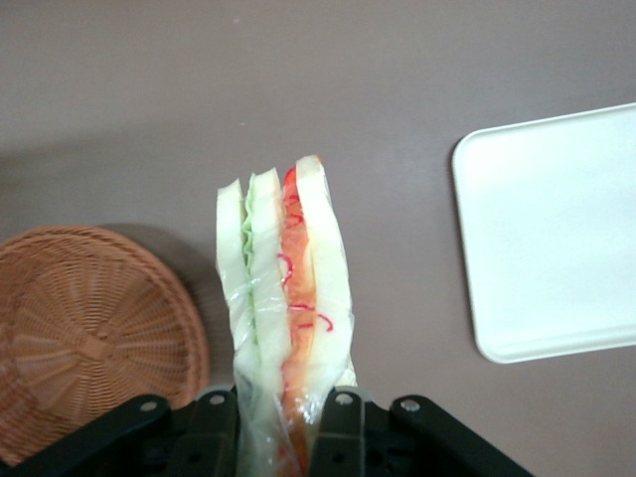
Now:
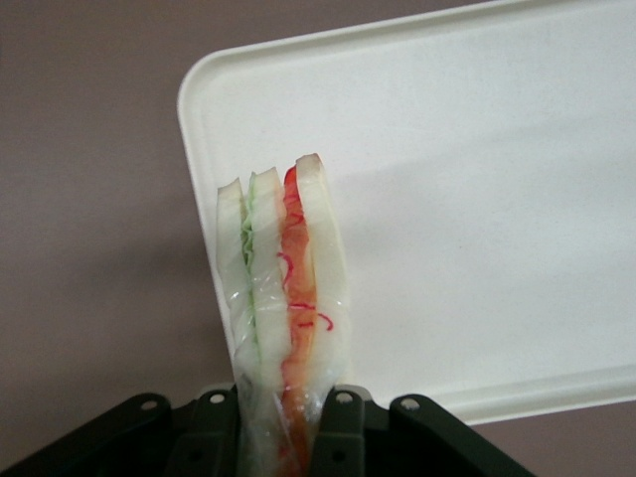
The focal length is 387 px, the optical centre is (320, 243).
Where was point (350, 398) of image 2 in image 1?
on the gripper
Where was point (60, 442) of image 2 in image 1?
on the gripper
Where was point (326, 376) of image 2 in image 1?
moved
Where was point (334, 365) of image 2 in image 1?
moved
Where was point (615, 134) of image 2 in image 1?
out of view
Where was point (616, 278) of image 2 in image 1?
out of view
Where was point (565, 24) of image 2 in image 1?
out of view
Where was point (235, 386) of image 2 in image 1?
on the gripper
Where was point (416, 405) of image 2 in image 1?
on the gripper
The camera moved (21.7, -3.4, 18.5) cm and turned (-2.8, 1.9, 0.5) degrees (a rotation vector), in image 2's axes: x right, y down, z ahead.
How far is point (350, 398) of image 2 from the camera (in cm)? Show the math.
Same point in image 1: it moves with the camera, so can't triangulate
Estimated depth ≈ 11.5 cm
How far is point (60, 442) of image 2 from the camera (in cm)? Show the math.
Same point in image 1: it moves with the camera, so can't triangulate
Estimated depth ≈ 9.7 cm
